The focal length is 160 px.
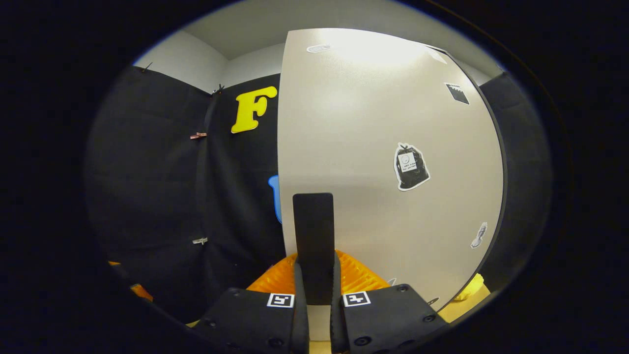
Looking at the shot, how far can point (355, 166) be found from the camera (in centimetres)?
16.4

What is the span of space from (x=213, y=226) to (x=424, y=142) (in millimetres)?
978

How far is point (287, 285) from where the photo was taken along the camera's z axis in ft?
0.27

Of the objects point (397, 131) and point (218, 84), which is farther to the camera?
point (218, 84)

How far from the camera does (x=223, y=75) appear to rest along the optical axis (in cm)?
84.8

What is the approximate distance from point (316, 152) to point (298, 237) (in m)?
0.10

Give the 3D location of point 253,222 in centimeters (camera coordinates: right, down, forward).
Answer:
(-33.3, 26.0, 77.8)

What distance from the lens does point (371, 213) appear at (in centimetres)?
16.2

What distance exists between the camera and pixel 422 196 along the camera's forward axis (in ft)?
0.51

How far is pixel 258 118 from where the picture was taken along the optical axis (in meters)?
0.82

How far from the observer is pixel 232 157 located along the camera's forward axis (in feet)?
2.74

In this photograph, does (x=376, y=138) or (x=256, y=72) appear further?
(x=256, y=72)

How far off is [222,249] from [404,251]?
91.1 centimetres

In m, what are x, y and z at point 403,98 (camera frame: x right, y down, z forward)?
(0.115, -0.122, 0.154)

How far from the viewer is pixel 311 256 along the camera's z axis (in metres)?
0.11

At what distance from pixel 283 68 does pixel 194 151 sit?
0.94 m

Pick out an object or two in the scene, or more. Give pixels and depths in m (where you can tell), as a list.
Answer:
- white cabinet door (388,147): 0.161 m
- black vertical handle (313,231)
